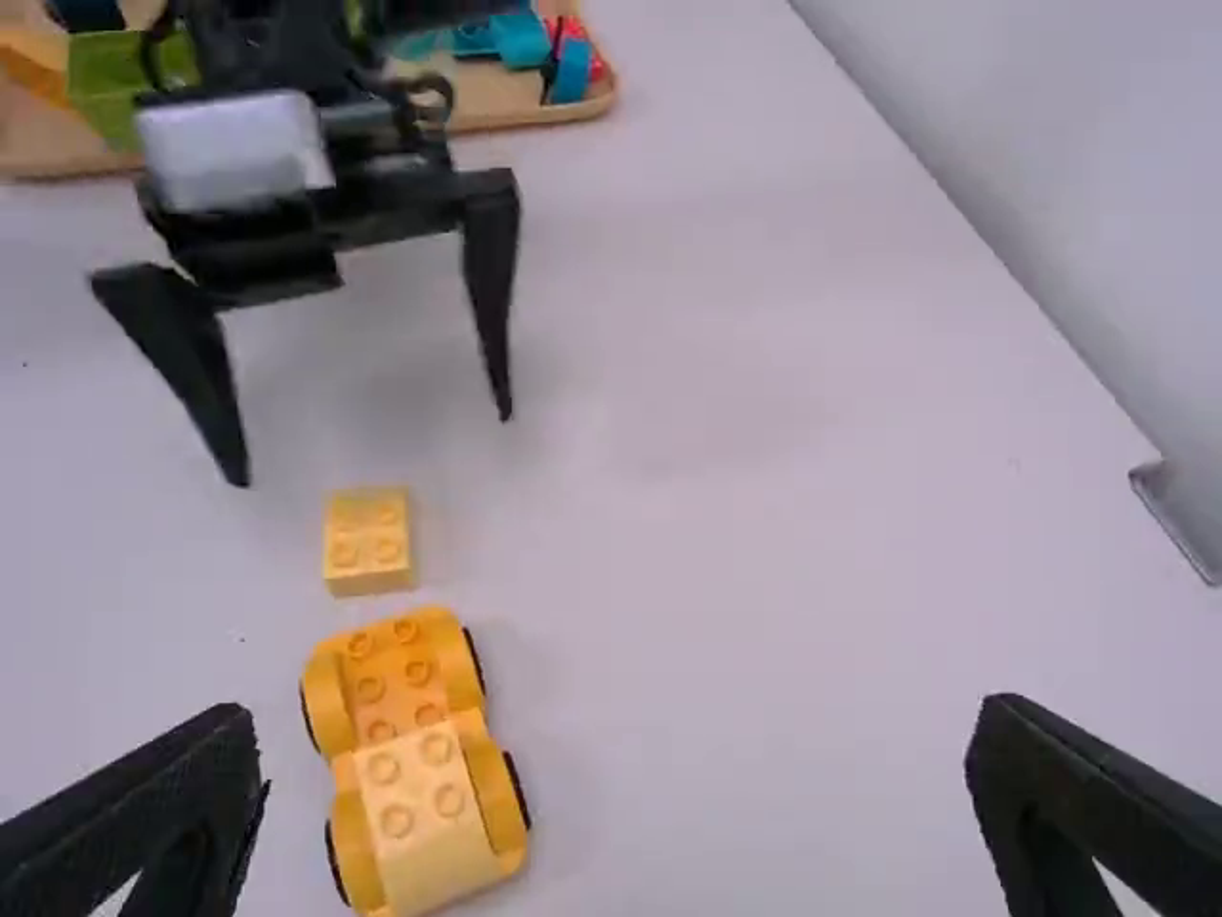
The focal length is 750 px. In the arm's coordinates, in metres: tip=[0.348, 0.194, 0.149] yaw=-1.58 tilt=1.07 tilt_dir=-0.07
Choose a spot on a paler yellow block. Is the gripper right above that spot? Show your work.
Paler yellow block: pixel (367, 530)
Where the gripper would land: (555, 897)
Error right in the picture ≈ -0.080 m
Error up in the picture ≈ 0.123 m
Picture right, in the arm's axes = (cos(yaw), sin(yaw)) = (cos(-1.58), sin(-1.58)) = (-0.009, -1.000)
Picture up, in the arm's axes = (-sin(yaw), cos(yaw)) = (1.000, -0.009)
Move = error right × picture right + error up × picture up = -0.080 × (-0.009, -1.000) + 0.123 × (1.000, -0.009) = (0.124, 0.079) m
Goal = tip + move = (0.348, 0.194) + (0.124, 0.079) = (0.472, 0.273) m
Length of the move = √(0.124² + 0.079²) = 0.147 m
Lined up (within 0.02 m)? 0.147 ≥ 0.02, so no
